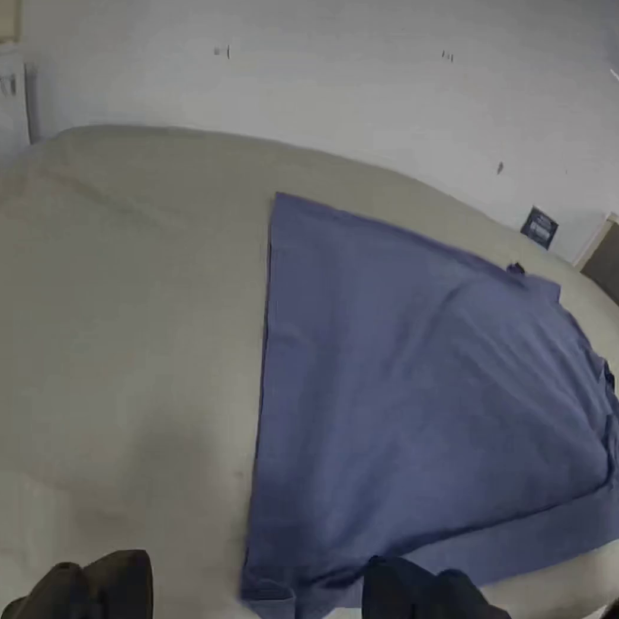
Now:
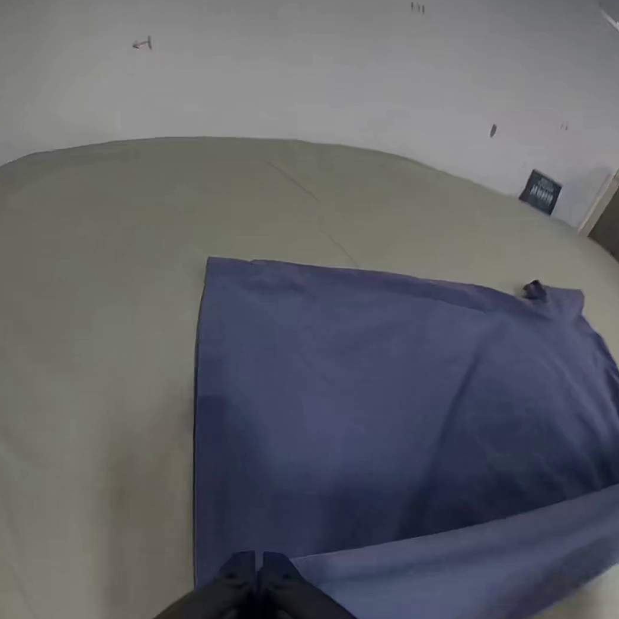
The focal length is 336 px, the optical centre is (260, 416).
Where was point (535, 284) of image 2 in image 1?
[517, 265]
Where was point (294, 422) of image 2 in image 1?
[341, 275]
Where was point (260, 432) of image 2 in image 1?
[319, 274]
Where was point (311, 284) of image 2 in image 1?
[350, 222]
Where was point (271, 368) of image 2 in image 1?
[325, 250]
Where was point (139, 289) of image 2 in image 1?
[227, 199]
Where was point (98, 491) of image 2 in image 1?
[197, 280]
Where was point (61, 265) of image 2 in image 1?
[160, 179]
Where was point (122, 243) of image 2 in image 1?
[209, 177]
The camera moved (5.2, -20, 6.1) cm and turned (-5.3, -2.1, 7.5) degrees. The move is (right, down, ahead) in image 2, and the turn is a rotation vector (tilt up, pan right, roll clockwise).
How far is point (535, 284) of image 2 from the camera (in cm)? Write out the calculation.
In image 1: (517, 265)
Lens distortion: too large to triangulate
Depth ≈ 37.2 cm
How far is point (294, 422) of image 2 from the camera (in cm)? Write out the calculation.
In image 1: (341, 275)
Lens distortion: too large to triangulate
Depth ≈ 26.0 cm
